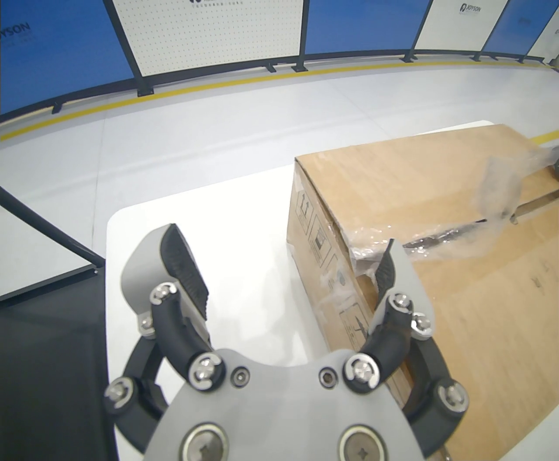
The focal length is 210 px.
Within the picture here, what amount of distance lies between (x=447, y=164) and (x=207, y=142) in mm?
1507

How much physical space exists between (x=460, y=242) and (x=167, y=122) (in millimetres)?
1898

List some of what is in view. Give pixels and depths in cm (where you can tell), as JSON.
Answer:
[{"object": "box", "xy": [437, 183], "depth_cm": 17.8}, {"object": "small logo", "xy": [470, 8]}, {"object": "white wall panel", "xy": [463, 26], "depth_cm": 223.8}]

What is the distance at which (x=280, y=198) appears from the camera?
1.228ft

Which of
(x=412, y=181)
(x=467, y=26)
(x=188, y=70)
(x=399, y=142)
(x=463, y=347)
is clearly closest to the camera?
(x=463, y=347)

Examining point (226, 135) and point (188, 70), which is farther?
point (188, 70)

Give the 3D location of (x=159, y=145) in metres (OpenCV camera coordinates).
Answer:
(-0.857, -0.585, 1.386)

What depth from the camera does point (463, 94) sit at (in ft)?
6.743

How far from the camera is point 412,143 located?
21.0cm

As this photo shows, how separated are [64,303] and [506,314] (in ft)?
2.562

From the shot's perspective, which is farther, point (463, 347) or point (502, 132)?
point (502, 132)

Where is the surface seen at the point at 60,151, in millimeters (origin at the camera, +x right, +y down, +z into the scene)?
(-1538, -541, 1317)

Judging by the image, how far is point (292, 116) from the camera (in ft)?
5.312

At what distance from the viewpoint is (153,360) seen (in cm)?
7.4

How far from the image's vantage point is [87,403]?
0.381m

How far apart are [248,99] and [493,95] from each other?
9.107ft

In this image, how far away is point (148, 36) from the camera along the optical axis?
144.1 centimetres

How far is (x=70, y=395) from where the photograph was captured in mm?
384
